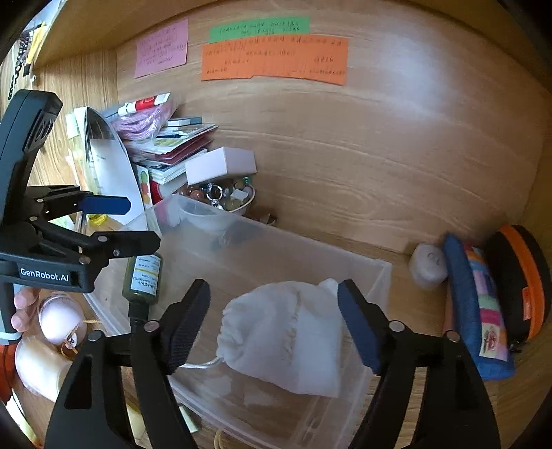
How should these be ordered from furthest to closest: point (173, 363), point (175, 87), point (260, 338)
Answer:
point (175, 87), point (260, 338), point (173, 363)

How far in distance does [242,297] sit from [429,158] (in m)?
0.266

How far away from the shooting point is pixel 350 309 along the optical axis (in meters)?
0.094

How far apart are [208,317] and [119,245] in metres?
0.125

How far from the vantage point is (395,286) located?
23.9 cm

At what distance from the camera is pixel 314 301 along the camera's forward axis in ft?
0.538

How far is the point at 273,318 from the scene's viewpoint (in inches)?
5.96

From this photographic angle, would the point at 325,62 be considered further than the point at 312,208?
No

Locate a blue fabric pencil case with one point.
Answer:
(473,304)

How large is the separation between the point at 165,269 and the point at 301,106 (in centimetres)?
27.1

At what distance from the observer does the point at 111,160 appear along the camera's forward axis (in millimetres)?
240

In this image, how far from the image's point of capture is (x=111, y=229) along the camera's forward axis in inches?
11.90

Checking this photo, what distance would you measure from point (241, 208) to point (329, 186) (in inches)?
4.83

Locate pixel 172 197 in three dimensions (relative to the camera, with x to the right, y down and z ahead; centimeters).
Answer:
(-12.8, -4.2, 24.6)

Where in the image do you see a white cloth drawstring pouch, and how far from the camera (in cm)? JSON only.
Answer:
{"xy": [286, 342], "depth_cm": 13.6}

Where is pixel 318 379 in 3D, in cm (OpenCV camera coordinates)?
(3.0, 9.8, 11.3)

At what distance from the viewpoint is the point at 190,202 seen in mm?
241

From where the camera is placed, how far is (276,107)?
24.7cm

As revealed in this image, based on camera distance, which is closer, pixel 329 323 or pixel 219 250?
pixel 329 323
